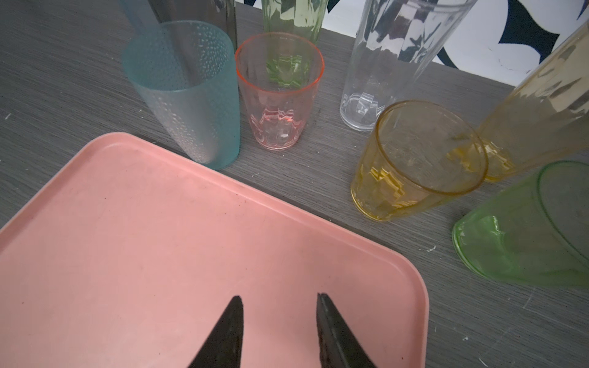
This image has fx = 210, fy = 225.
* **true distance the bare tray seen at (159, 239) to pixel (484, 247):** 30.1 cm
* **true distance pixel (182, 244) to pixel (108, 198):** 9.8 cm
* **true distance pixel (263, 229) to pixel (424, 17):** 21.7 cm
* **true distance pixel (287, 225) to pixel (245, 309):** 8.0 cm
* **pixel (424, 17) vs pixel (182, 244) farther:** pixel (182, 244)
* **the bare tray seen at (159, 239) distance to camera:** 20.4 cm
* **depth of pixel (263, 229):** 21.2 cm
